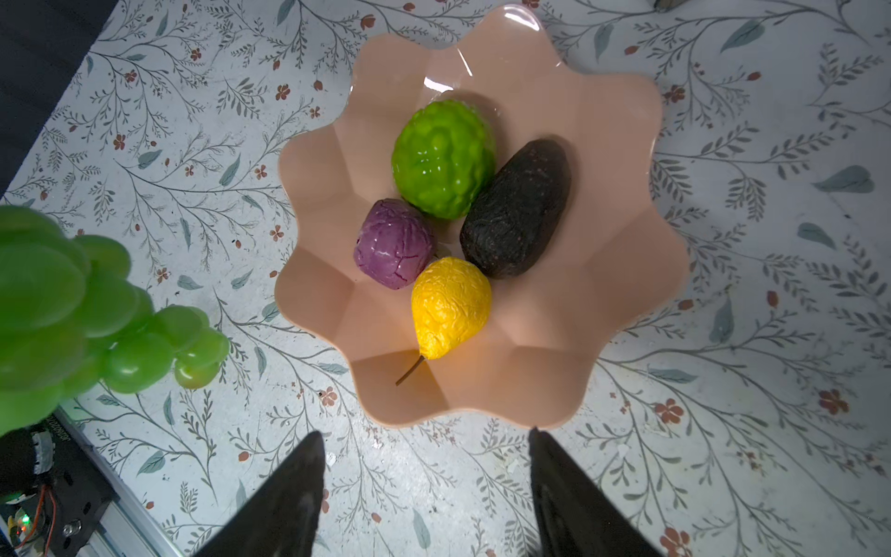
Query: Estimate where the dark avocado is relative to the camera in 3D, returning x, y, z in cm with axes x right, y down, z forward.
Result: (5.1, -3.2, 18.7)
